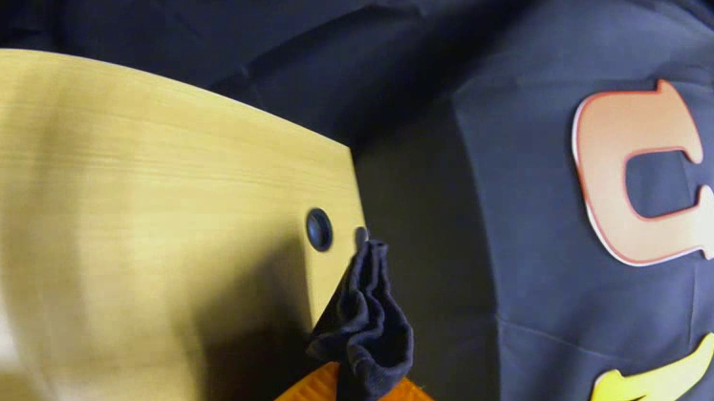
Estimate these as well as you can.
What's the depth to the spot at pixel (307, 120)?

55 cm

Which is the more faraway one, the spot at pixel (537, 147) or the spot at pixel (176, 180)?

the spot at pixel (537, 147)

Which one is less deep in the scene, the spot at pixel (500, 321) or the spot at pixel (402, 263)?

the spot at pixel (500, 321)

Give the depth of the spot at pixel (357, 218) relative to the camera.

46 cm

Can you estimate how far the spot at pixel (176, 180) is from the spot at pixel (357, 218)?

29 cm

Camera distance of the spot at pixel (491, 379)?

33 cm

For the log: distance between the spot at pixel (537, 147) and the spot at pixel (491, 379)?

37 cm

